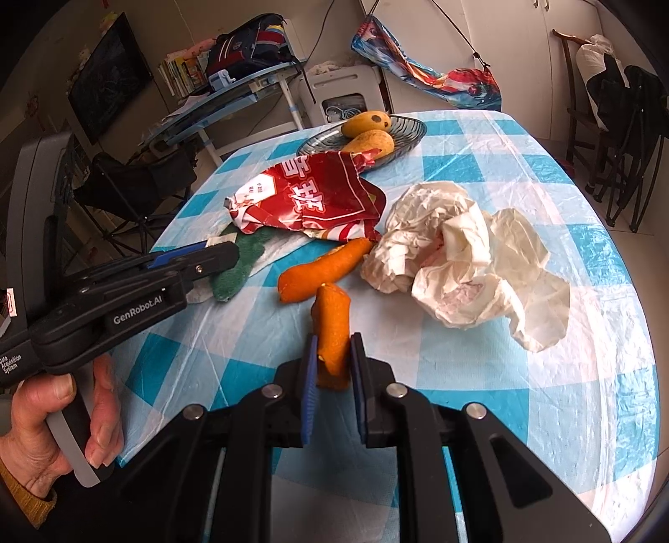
what is distance of pixel (447, 272) to the camera
Reply in plain English.
Answer:
Pixel (447, 272) sits about 109 mm away.
what is distance of pixel (546, 336) to the camera
Reply in plain English.
Answer:
Pixel (546, 336) sits about 77 mm away.
what is distance of pixel (330, 239) to the camera
Reply in plain English.
Answer:
Pixel (330, 239) sits about 177 mm away.
